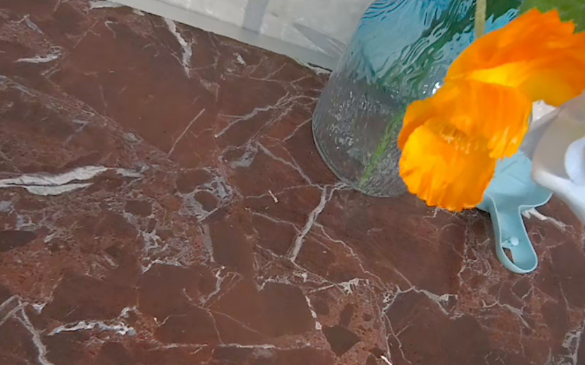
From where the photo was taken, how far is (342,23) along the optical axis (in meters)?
0.52

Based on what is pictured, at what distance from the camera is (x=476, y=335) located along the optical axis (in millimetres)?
411

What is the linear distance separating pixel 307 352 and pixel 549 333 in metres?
0.25

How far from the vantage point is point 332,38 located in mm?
532

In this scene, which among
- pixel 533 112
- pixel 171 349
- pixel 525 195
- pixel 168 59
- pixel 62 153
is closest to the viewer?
pixel 533 112

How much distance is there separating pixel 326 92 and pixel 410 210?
0.13 meters

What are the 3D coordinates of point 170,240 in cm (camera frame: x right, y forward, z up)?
(-9.6, 36.3, -4.4)

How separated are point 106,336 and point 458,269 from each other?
0.31 metres

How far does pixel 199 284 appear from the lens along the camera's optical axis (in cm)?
35.3

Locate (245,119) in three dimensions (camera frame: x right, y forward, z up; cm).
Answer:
(-4.4, 44.6, 5.2)

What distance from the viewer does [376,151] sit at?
1.344 ft

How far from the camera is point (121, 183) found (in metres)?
0.37

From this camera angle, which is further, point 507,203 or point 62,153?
point 507,203

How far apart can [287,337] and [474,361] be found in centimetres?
17.1

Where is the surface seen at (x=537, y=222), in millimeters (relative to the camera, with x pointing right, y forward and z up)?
(259, 505, -42)

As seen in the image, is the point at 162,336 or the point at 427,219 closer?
the point at 162,336

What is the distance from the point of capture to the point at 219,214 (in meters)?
0.39

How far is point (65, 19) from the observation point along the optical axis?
1.423 ft

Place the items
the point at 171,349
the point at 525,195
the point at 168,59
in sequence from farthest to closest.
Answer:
the point at 525,195 → the point at 168,59 → the point at 171,349

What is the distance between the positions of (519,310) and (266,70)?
0.33 metres

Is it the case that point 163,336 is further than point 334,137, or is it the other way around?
point 334,137

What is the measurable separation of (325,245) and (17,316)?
0.24 m

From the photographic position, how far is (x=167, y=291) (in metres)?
0.34
